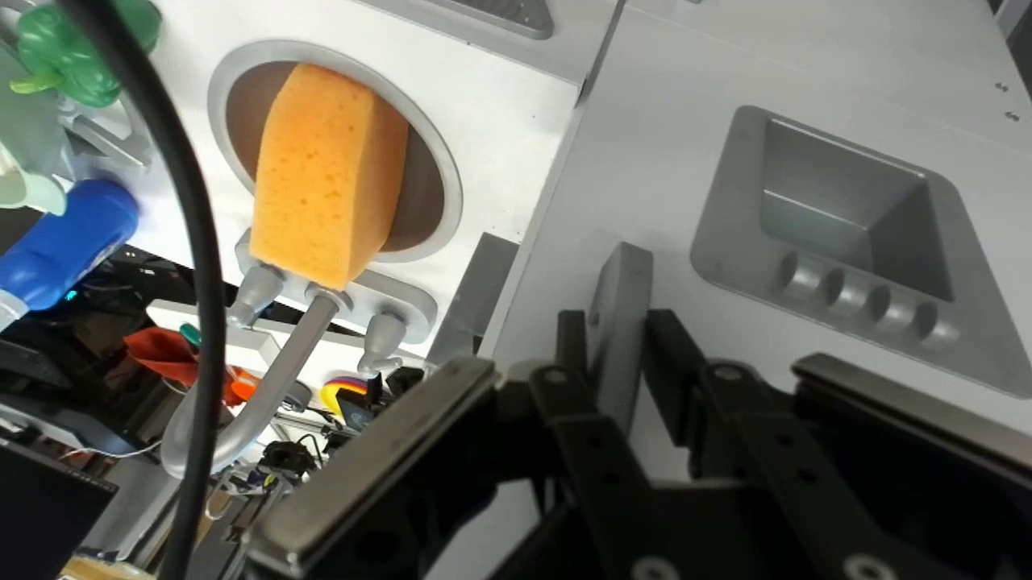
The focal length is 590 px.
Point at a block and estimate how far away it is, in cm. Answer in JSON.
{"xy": [315, 177], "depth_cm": 30.5}
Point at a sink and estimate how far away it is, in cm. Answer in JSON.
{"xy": [454, 202], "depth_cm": 35.3}
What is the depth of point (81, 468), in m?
1.86
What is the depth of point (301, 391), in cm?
125.7
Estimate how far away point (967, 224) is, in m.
0.27
